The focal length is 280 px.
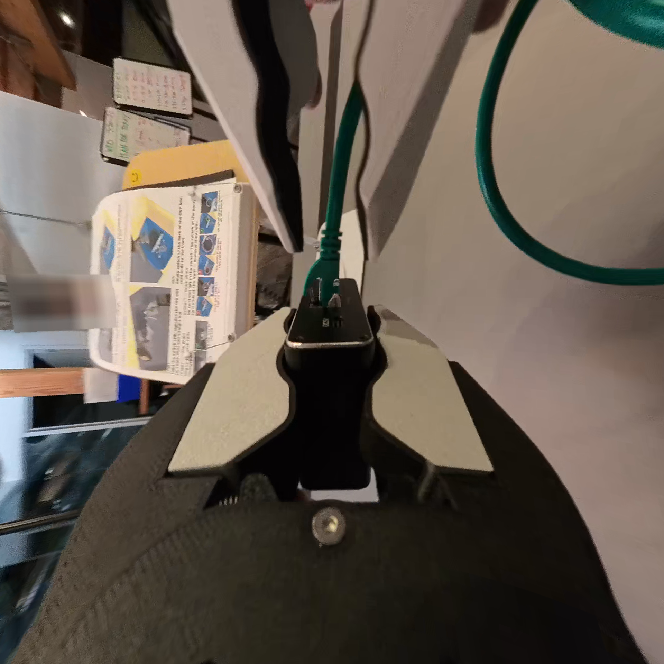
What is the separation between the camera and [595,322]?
0.590 feet

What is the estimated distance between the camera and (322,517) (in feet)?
0.166

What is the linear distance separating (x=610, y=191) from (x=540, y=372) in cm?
12.4

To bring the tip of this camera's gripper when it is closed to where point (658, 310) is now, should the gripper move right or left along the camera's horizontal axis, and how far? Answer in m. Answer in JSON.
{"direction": "right", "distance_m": 0.182}

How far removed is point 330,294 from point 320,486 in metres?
0.073

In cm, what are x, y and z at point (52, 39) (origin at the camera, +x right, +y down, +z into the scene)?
(-451.4, -472.6, 449.8)

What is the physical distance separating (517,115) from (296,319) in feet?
0.871

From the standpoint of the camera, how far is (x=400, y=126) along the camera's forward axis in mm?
66

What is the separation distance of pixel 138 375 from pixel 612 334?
537mm

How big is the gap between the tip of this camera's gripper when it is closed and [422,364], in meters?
0.063

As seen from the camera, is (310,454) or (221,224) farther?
(221,224)

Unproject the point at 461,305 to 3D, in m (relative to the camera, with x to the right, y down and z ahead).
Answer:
(0.124, -0.025, 0.266)

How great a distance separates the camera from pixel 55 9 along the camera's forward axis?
4.768 meters

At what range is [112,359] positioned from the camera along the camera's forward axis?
451 millimetres

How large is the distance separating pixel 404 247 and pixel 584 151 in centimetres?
17.3

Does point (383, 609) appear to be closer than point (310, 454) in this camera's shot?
Yes

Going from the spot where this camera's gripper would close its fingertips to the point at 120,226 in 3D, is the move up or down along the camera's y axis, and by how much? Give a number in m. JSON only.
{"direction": "up", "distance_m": 0.153}

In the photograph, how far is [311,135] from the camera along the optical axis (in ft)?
1.960

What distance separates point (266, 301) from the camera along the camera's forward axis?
3334 mm

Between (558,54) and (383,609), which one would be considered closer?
(383,609)

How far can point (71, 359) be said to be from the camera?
3.390 m

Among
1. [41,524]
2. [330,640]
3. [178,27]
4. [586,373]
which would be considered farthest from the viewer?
[41,524]

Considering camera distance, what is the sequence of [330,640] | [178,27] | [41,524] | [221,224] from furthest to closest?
[41,524]
[221,224]
[178,27]
[330,640]

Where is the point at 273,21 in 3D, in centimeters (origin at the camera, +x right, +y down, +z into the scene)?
(-1.7, -8.9, 7.9)

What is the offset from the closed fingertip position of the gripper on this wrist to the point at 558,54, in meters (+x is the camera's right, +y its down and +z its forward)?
(0.162, -0.189, 0.057)

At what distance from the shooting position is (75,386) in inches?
85.74

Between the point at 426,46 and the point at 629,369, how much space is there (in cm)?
20.7
